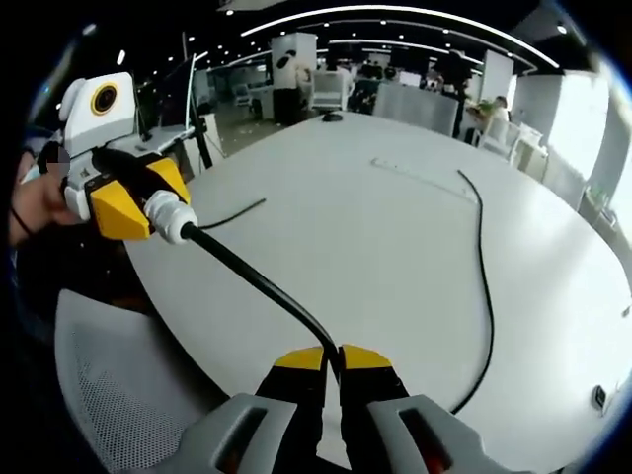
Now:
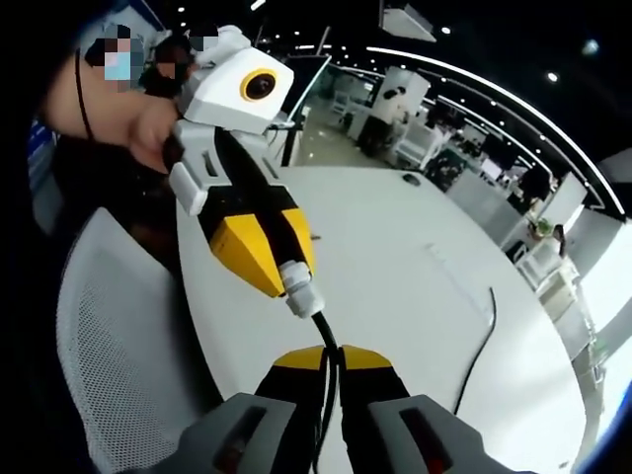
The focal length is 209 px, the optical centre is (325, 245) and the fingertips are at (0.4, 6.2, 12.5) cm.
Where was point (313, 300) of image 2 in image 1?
[175, 212]
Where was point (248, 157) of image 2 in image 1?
[116, 151]
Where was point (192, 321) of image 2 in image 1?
[180, 344]
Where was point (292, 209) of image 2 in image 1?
[159, 161]
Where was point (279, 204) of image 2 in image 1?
[145, 163]
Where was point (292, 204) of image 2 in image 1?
[158, 158]
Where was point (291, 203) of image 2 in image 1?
[157, 157]
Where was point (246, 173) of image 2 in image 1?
[112, 160]
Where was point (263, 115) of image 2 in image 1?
[121, 117]
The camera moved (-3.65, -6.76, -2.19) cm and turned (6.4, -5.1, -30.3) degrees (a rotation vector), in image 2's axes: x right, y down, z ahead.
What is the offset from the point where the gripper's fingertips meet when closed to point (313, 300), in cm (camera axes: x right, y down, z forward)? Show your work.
In image 1: (175, 212)
Lens distortion: too large to triangulate
Depth by eye ≈ 10.8 cm
Right of the camera = (x − centre x) × depth ÷ focal length = (313 − 325) × 10.8 ÷ 209 = -0.6 cm
Down from the camera = (y − centre y) × depth ÷ focal length = (300 − 245) × 10.8 ÷ 209 = 2.8 cm
From the fingertips = (right, down, depth) − fingertips = (-0.6, 2.8, 10.8) − (0.4, 6.2, 12.5) = (-1.0, -3.4, -1.7) cm
Would the fingertips close on that exact spot? no
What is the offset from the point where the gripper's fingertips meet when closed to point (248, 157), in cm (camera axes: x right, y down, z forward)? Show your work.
In image 1: (116, 151)
Lens distortion: too large to triangulate
Depth by eye ≈ 13.6 cm
Right of the camera ≈ -5.6 cm
Down from the camera ≈ -6.4 cm
From the fingertips = (right, down, depth) − fingertips = (-5.6, -6.4, 13.6) − (0.4, 6.2, 12.5) = (-6.0, -12.6, 1.1) cm
Would the fingertips close on that exact spot? no
